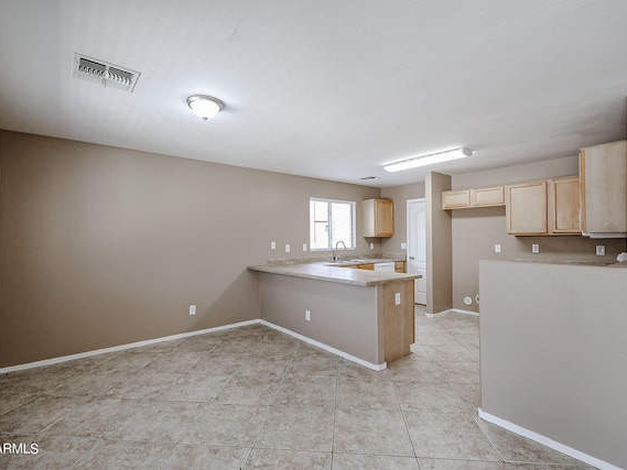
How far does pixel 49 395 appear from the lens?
2.61m

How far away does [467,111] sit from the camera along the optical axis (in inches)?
108

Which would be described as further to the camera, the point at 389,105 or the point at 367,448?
the point at 389,105

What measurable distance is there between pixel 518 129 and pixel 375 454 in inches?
129

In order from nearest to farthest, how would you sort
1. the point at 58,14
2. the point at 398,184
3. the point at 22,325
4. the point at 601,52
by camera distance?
1. the point at 58,14
2. the point at 601,52
3. the point at 22,325
4. the point at 398,184

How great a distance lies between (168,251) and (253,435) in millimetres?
2748

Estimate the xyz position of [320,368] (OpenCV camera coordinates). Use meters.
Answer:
(0.07, 1.37, 3.15)

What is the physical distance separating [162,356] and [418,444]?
284 cm

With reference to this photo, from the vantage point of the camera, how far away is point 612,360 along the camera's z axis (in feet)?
5.52

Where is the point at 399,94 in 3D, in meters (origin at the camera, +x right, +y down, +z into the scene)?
(0.67, -1.10, 2.40)

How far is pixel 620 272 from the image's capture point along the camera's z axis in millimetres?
1661

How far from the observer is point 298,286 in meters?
4.14

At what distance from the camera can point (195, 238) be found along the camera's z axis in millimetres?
4296

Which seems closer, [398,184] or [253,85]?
[253,85]

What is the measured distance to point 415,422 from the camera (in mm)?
2213

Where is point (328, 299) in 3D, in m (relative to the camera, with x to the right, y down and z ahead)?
(0.18, 0.77, 3.65)

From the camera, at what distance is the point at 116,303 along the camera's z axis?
368 cm

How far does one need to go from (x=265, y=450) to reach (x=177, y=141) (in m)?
3.18

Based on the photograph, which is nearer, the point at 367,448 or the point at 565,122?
the point at 367,448

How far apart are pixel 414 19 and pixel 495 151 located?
3.02 m

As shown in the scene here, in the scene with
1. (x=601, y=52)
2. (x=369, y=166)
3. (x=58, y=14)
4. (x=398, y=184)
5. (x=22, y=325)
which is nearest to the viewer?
(x=58, y=14)

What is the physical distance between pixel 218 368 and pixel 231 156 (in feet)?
8.75

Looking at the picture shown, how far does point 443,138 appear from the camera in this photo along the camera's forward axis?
11.4 ft
